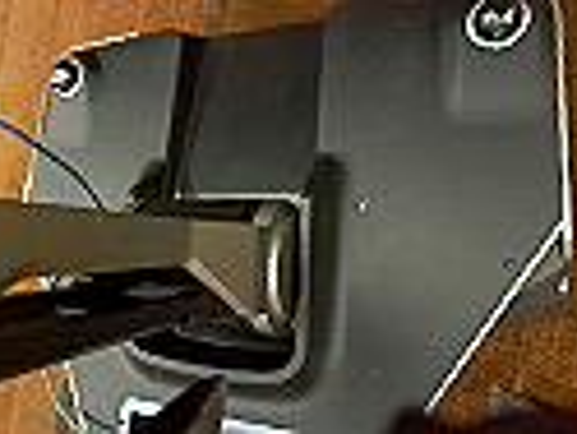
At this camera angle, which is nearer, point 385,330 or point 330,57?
point 385,330

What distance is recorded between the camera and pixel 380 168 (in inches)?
16.07

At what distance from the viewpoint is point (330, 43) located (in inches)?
17.65

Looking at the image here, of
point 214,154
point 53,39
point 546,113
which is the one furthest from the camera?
point 53,39

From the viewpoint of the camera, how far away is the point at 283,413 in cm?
38.9

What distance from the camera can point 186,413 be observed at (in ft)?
0.34

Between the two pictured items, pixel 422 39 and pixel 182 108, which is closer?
pixel 422 39

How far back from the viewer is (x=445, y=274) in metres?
0.37

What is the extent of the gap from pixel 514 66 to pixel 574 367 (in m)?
0.46

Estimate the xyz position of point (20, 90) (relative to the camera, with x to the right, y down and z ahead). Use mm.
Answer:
(-637, -303, 1001)

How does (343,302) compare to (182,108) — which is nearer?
(343,302)

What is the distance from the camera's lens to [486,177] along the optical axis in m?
0.38

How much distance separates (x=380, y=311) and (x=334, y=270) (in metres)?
0.06

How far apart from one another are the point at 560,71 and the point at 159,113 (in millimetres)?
433

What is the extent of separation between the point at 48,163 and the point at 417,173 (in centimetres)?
48.1

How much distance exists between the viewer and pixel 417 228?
38.7 centimetres

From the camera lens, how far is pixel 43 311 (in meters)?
0.21

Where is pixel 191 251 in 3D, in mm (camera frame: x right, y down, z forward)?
(-68, 24, 294)

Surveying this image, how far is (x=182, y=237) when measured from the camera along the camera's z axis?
28.6 cm

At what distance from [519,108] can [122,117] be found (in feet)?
1.49

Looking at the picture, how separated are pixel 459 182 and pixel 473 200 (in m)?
0.02

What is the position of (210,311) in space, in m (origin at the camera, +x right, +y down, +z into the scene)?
(-0.059, 0.072, 0.317)

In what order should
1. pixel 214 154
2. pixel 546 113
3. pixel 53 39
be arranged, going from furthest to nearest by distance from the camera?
1. pixel 53 39
2. pixel 214 154
3. pixel 546 113
